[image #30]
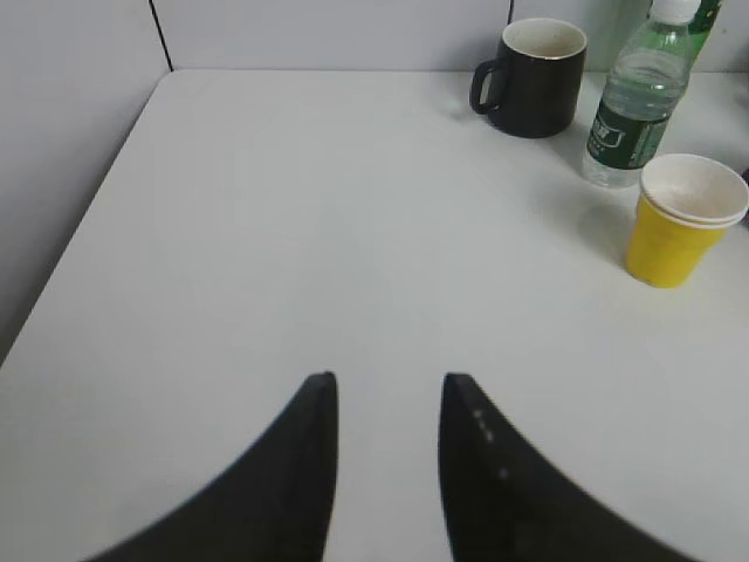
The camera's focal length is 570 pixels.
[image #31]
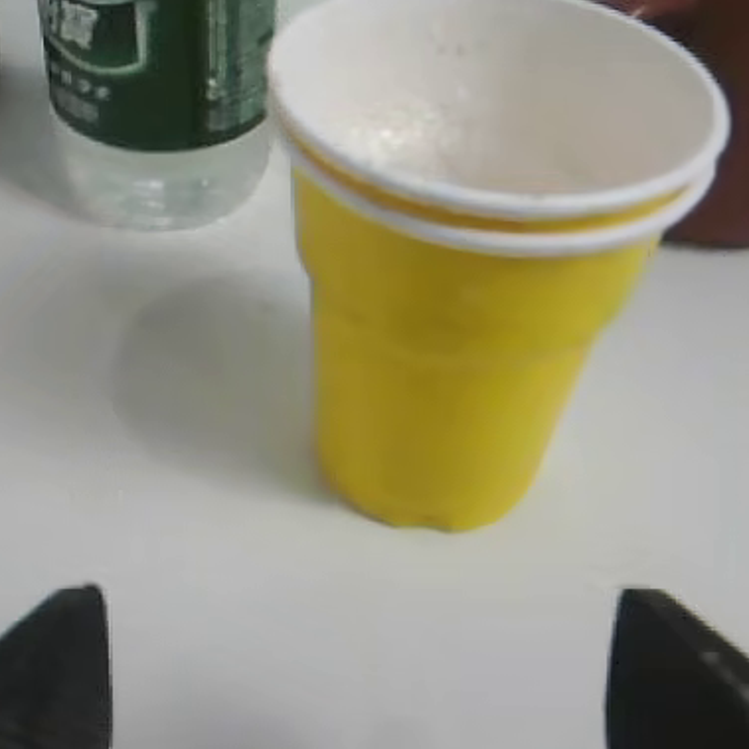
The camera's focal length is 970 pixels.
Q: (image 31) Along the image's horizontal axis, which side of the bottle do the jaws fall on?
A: right
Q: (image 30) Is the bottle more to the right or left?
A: right
